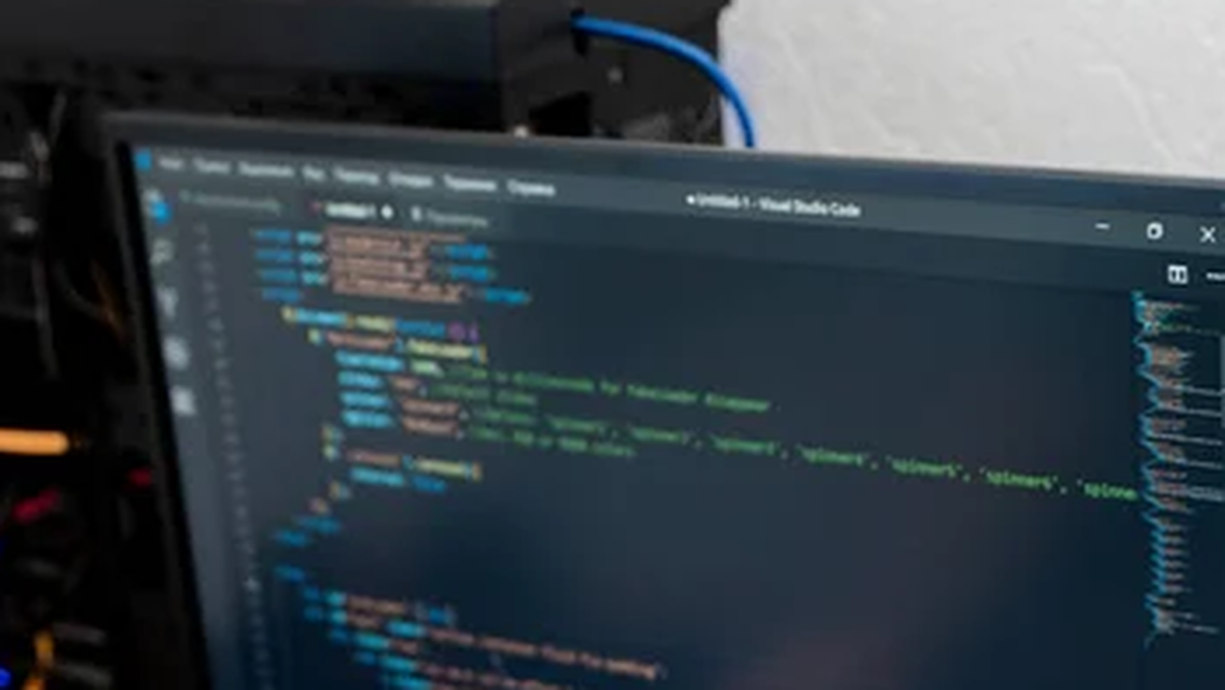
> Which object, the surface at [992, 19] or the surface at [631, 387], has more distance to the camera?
surface at [992, 19]
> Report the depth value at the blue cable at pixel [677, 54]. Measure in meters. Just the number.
2.16
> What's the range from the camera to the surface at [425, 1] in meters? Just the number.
2.06
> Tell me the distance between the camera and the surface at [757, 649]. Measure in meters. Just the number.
1.94
